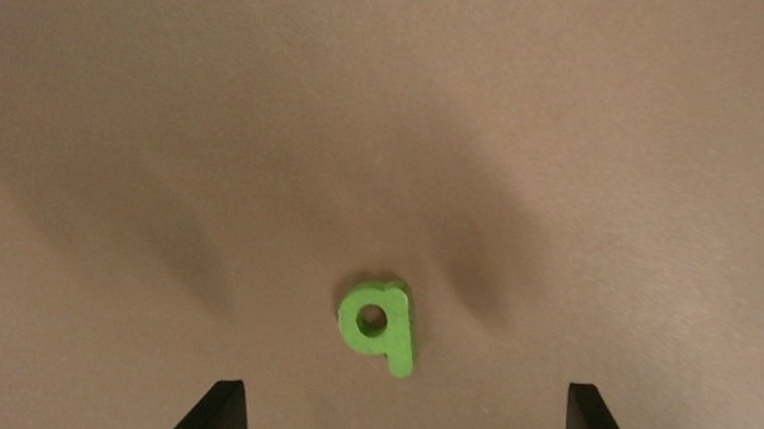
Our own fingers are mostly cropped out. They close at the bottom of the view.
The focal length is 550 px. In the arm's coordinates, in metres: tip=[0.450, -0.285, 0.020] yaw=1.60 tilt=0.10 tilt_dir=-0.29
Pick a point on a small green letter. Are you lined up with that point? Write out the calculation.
Small green letter: pixel (390, 336)
Where the gripper would land: (412, 378)
Error right in the picture ≈ -0.007 m
Error up in the picture ≈ 0.015 m
Picture right, in the arm's axes = (cos(yaw), sin(yaw)) = (cos(1.60), sin(1.60)) = (-0.029, 1.000)
Picture up, in the arm's axes = (-sin(yaw), cos(yaw)) = (-1.000, -0.029)
Move = error right × picture right + error up × picture up = -0.007 × (-0.029, 1.000) + 0.015 × (-1.000, -0.029) = (-0.015, -0.007) m
Target = tip + move = (0.450, -0.285) + (-0.015, -0.007) = (0.435, -0.292) m
Distance to move = √((-0.015)² + (-0.007)²) = 0.017 m
Lined up (within 0.02 m)? 0.017 < 0.02, so yes
